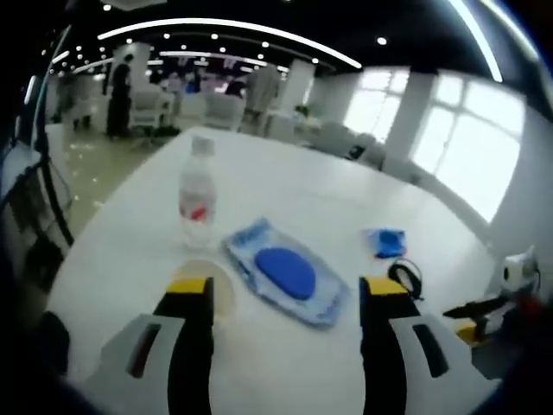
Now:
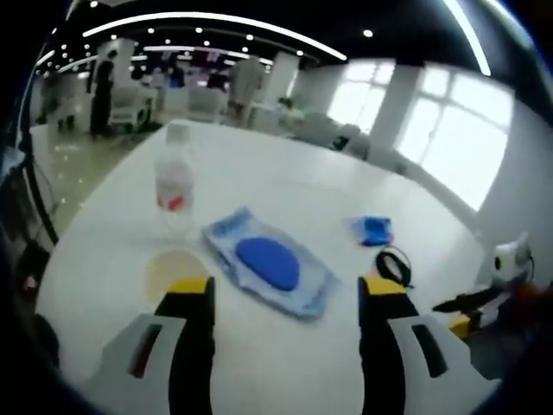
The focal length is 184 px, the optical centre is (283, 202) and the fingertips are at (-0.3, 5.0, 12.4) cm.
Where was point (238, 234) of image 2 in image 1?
[257, 245]
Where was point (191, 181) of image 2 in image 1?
[214, 193]
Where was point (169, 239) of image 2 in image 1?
[190, 247]
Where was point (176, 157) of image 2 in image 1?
[201, 169]
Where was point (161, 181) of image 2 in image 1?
[185, 191]
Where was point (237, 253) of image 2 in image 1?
[256, 263]
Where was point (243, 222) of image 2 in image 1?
[262, 233]
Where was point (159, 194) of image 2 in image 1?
[182, 203]
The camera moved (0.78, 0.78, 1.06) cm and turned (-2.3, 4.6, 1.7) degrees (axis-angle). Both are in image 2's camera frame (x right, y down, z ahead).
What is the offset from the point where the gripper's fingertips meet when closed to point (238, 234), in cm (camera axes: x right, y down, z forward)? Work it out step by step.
Match in image 1: (257, 245)
Lens distortion: small
Without the rotation = (257, 245) rotated by (2.3, -4.6, -1.7) degrees = (243, 239)
Disparity in x = 243 - 238 = 5 px, too small to triangulate
Depth by eye ≈ 28.8 cm
Right of the camera ≈ -7.4 cm
Down from the camera ≈ 5.2 cm
From the fingertips = (right, down, depth) - fingertips = (-7.4, 5.2, 28.8) - (-0.3, 5.0, 12.4) = (-7.1, 0.2, 16.4) cm
Would closing now pinch that exact spot? no
